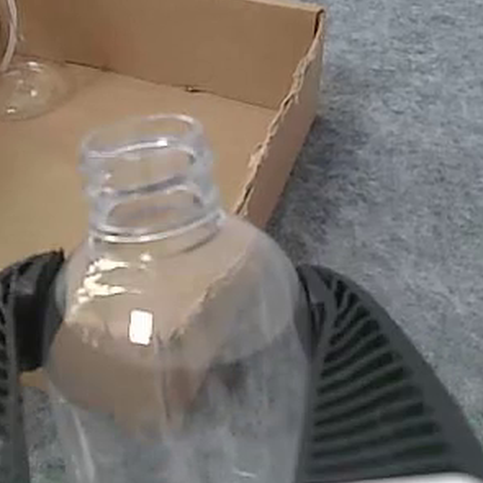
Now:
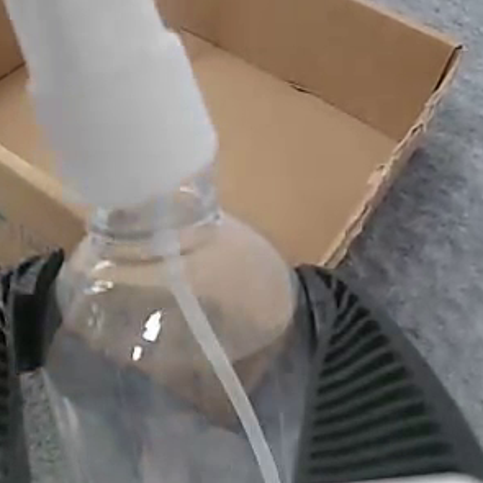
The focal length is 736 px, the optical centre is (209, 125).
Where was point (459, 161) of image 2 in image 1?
[359, 118]
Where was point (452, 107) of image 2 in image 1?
[345, 68]
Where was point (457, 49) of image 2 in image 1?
[320, 14]
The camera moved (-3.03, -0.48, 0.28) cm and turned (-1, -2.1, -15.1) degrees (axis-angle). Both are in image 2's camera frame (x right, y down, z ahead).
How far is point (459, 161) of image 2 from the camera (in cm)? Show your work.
Match in image 1: (359, 118)
Lens distortion: small
Without the rotation = (359, 118) rotated by (1, 2.1, 15.1) degrees = (385, 148)
Disparity in x = 385 - 459 = -74 px
Pixels from centre = 385 - 209 = 176 px
Depth = (focal length × move right - pixels from centre × move ahead) / disparity = (736 × (-3.03) - 176 × 0.28) / (-74) = (-2230.08 - 49.28) / (-74) = -2279.36 / (-74) = 30.8 cm
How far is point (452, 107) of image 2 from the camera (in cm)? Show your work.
Match in image 1: (345, 68)
Lens distortion: small
Without the rotation = (345, 68) rotated by (1, 2.1, 15.1) degrees = (385, 96)
Disparity in x = 385 - 452 = -67 px
Pixels from centre = 385 - 209 = 176 px
Depth = (focal length × move right - pixels from centre × move ahead) / disparity = (736 × (-3.03) - 176 × 0.28) / (-67) = (-2230.08 - 49.28) / (-67) = -2279.36 / (-67) = 34.0 cm
